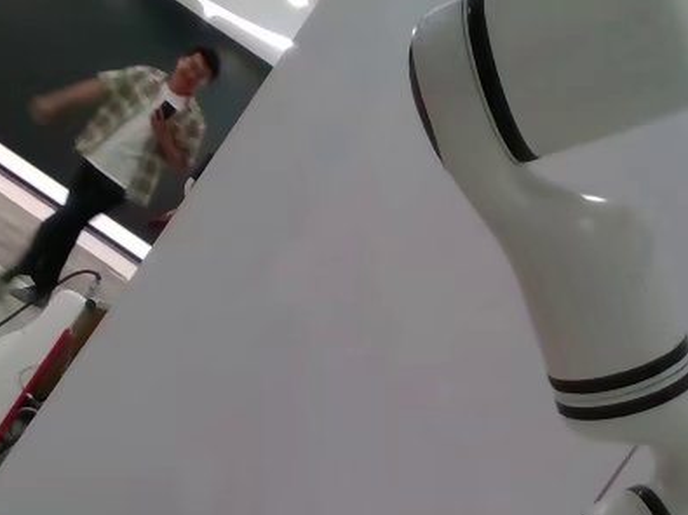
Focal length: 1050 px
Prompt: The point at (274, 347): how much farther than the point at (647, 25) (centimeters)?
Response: 39.1 centimetres

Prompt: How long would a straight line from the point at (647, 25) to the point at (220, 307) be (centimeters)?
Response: 45.7 centimetres

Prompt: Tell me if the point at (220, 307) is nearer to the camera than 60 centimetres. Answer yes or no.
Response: no

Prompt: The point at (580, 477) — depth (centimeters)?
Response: 70.8 centimetres

